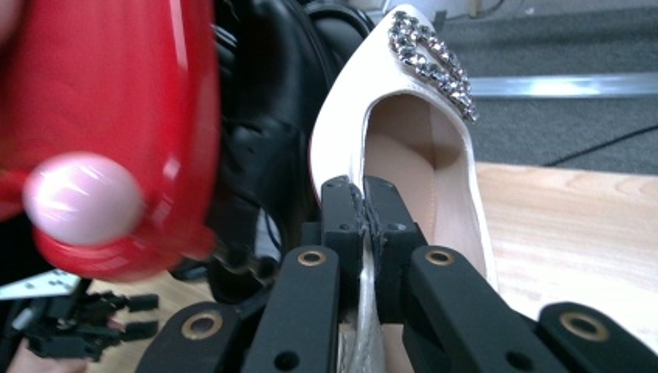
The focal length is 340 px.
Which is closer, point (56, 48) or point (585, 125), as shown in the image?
point (56, 48)

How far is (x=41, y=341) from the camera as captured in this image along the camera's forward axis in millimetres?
372

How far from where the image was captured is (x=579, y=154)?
3.305 ft

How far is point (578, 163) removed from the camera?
3.271 ft

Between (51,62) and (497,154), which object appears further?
(497,154)

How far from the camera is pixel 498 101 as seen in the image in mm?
1191

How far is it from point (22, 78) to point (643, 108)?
138.5 cm

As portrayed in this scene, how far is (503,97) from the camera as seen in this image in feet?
3.913

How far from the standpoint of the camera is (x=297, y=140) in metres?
0.257

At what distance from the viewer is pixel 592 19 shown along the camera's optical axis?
3.922 feet

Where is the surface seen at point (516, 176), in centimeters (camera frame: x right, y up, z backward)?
(22.3, 1.2, -39.8)

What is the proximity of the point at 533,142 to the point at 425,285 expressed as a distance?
1212 millimetres

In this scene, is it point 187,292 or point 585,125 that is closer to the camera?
point 187,292

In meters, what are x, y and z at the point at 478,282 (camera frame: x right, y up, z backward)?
(0.028, -0.018, -0.064)

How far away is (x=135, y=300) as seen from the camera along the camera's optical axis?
0.465m

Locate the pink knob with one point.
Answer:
[83, 207]

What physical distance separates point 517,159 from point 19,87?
1.179 meters

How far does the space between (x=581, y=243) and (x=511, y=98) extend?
0.992 m

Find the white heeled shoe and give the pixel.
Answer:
(419,131)
